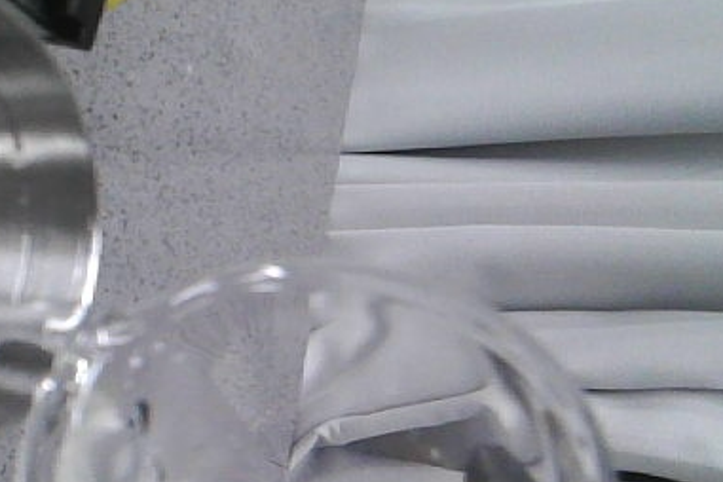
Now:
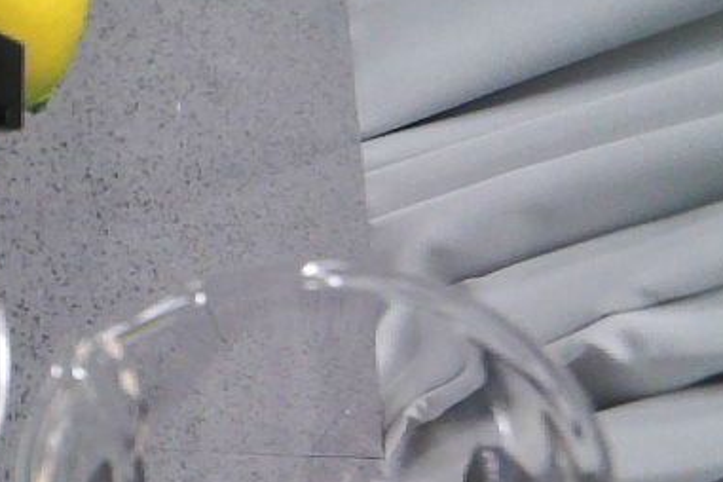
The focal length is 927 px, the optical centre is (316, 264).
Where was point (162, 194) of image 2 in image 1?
[150, 149]
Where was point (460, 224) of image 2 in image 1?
[414, 261]
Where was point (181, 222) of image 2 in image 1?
[160, 182]
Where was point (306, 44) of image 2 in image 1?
[317, 45]
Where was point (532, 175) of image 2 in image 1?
[495, 235]
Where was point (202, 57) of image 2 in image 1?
[222, 27]
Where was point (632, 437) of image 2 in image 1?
out of view
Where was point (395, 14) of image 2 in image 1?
[407, 42]
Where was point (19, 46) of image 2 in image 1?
out of view
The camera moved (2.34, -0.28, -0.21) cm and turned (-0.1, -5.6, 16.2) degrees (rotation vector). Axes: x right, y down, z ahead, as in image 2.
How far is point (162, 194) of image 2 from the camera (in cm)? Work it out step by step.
Match in image 1: (150, 149)
Lens distortion: small
With the camera's turn undone = (150, 149) rotated by (0.1, 5.6, -16.2) degrees = (216, 187)
Shift in x = 216 - 162 = 54 px
Pixels from centre = 216 - 316 = -100 px
Depth = (focal length * move right - pixels from centre * move ahead) / shift = (927 * 2.34 - (-100) * (-0.21)) / 54 = (2169.18 - 21) / 54 = 2148.18 / 54 = 39.8 cm
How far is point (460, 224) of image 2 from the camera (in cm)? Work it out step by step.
Match in image 1: (414, 261)
Lens distortion: small
With the camera's turn undone = (414, 261) rotated by (0.1, 5.6, -16.2) degrees = (501, 219)
Shift in x = 501 - 460 = 41 px
Pixels from centre = 501 - 316 = 185 px
Depth = (focal length * move right - pixels from centre * move ahead) / shift = (927 * 2.34 - 185 * (-0.21)) / 41 = (2169.18 - (-38.85)) / 41 = 2208.03 / 41 = 53.9 cm
